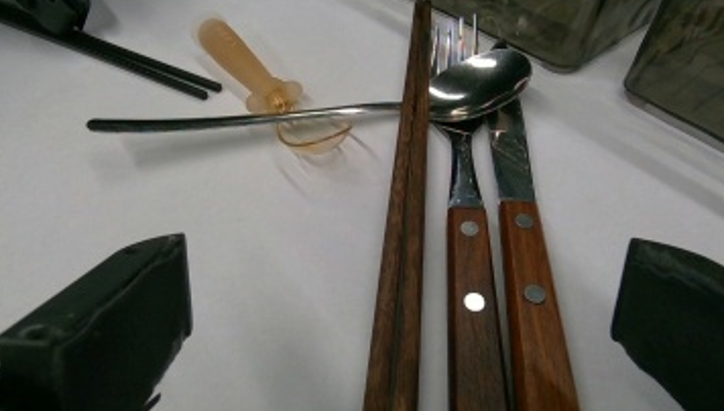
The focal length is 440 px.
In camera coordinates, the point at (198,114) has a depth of 20.9 centimeters.
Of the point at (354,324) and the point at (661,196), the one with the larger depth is the point at (661,196).
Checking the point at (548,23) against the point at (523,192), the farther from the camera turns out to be the point at (548,23).
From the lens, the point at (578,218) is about 15.5 centimeters away.
